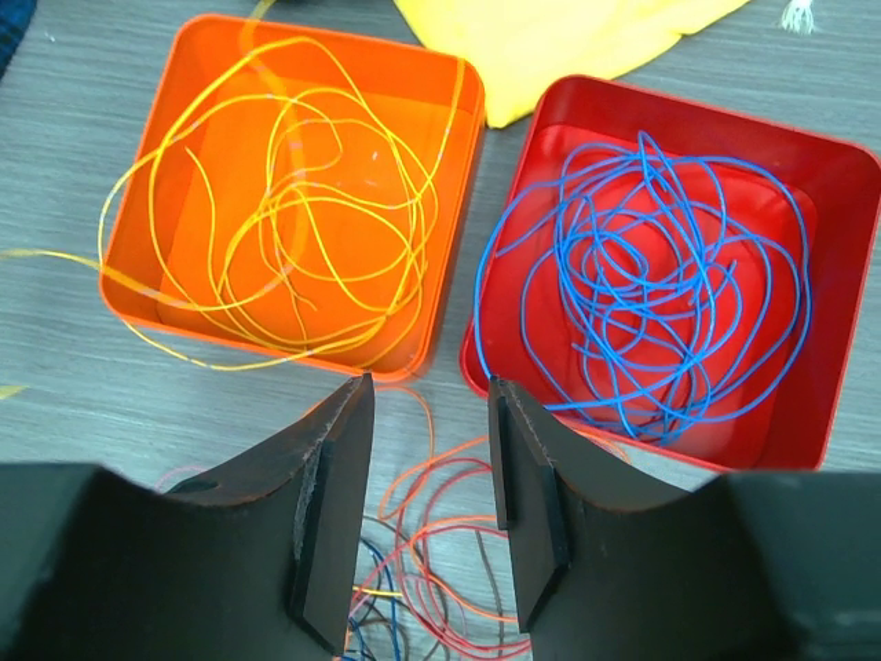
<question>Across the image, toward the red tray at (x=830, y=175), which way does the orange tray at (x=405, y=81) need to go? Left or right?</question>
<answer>right</answer>
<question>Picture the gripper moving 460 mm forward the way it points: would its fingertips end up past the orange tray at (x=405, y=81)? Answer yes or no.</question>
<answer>Yes</answer>
